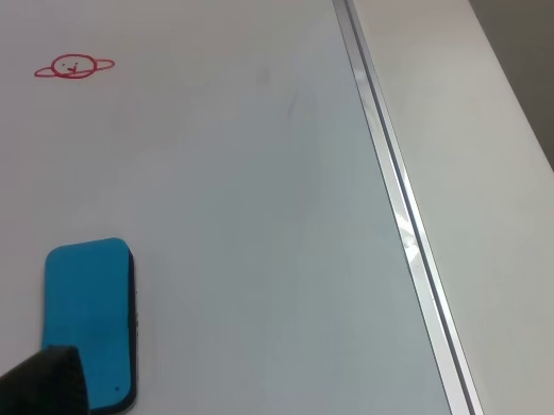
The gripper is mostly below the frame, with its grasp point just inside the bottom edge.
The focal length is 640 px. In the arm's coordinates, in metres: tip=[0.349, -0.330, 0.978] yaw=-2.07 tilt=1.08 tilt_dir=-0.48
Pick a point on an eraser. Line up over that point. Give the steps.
Eraser: pixel (91, 324)
Going straight down, the gripper lands: below the image
Offset right in the image ~ -0.167 m
Offset up in the image ~ 0.165 m
Image right, in the arm's axes = (cos(yaw), sin(yaw)) = (cos(-2.07), sin(-2.07)) = (-0.479, -0.878)
Image up, in the arm's axes = (-sin(yaw), cos(yaw)) = (0.878, -0.479)
Move = offset right * image right + offset up * image up = -0.167 * (-0.479, -0.878) + 0.165 * (0.878, -0.479) = (0.225, 0.068) m
Goal = tip + move = (0.349, -0.330) + (0.225, 0.068) = (0.574, -0.262) m
Length of the move = sqrt(0.225**2 + 0.068**2) = 0.235 m
Lined up before the move (within 0.02 m)? 0.235 >= 0.02, so no
